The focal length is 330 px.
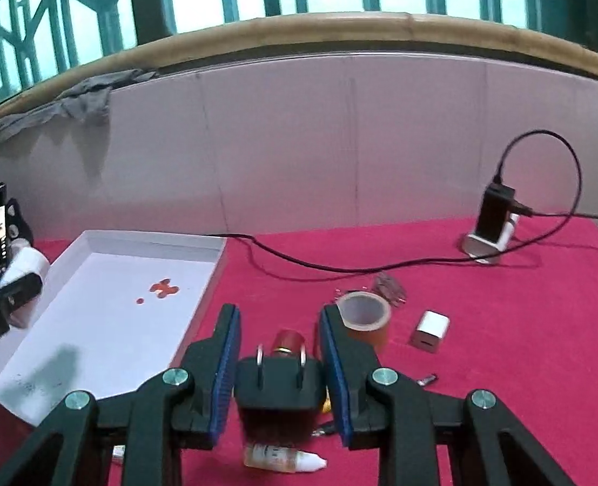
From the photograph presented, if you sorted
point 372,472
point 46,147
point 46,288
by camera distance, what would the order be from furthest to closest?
point 46,147, point 46,288, point 372,472

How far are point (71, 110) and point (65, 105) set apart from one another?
0.018 metres

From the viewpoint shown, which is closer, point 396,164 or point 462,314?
point 462,314

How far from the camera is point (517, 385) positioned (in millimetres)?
246

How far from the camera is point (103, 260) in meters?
0.455

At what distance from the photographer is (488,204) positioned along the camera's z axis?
36.4 centimetres

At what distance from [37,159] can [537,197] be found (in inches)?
33.89

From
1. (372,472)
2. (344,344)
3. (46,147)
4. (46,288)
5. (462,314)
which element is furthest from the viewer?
(46,147)

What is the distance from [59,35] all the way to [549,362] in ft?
3.289

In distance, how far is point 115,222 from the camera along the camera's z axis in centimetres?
49.3

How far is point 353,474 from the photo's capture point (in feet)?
0.689

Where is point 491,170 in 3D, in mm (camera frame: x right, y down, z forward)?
(298, -108, 443)

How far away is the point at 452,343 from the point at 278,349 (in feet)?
0.577

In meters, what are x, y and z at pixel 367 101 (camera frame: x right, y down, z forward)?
(0.091, -0.181, 0.396)

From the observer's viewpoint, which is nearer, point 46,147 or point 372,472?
point 372,472

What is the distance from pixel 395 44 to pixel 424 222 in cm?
26.7

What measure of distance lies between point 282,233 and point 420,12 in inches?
20.22

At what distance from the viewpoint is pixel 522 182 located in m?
0.452

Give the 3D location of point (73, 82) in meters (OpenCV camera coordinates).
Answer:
(-0.345, -0.244, 0.381)

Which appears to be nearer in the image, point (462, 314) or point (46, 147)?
point (462, 314)

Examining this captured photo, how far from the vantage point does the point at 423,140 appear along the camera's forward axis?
424mm

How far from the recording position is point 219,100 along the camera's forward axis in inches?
15.53

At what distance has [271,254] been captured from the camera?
457 millimetres
